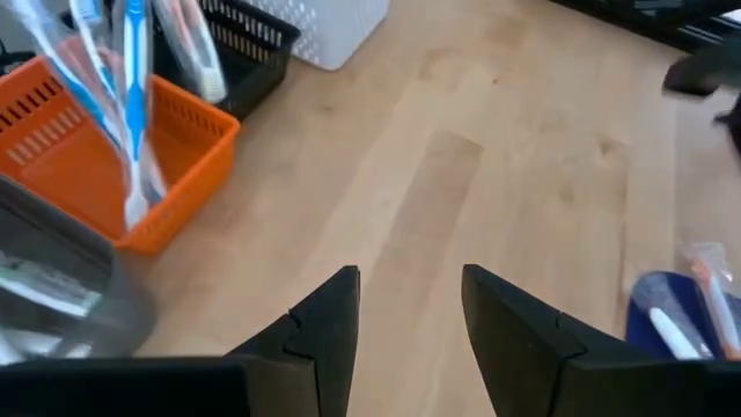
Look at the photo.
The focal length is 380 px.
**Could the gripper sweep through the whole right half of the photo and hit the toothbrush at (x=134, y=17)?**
no

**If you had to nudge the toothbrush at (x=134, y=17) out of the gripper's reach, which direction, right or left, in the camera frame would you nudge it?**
left

